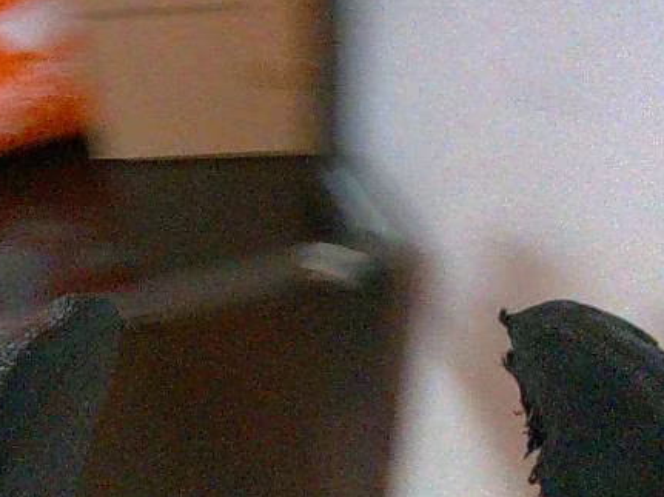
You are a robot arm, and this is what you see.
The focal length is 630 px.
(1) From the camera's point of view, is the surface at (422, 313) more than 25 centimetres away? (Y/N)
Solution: Y
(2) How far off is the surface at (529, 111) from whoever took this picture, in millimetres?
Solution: 315 millimetres
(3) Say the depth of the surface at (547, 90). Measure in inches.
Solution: 11.7 inches
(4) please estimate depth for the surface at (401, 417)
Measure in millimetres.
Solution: 555 millimetres
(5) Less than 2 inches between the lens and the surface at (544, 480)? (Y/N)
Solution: N
